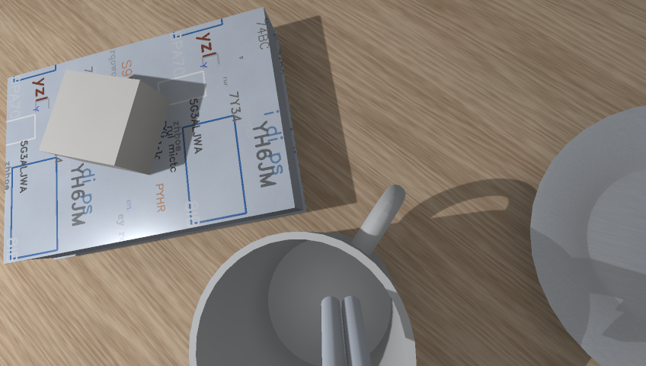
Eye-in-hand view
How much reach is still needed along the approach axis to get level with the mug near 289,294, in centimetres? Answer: 8.1 centimetres
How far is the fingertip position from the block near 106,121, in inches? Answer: 6.7 inches
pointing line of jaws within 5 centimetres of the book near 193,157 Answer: nope
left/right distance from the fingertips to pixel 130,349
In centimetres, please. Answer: 14.3 centimetres left
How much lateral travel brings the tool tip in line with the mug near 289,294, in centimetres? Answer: 2.7 centimetres left
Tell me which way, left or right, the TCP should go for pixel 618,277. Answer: right
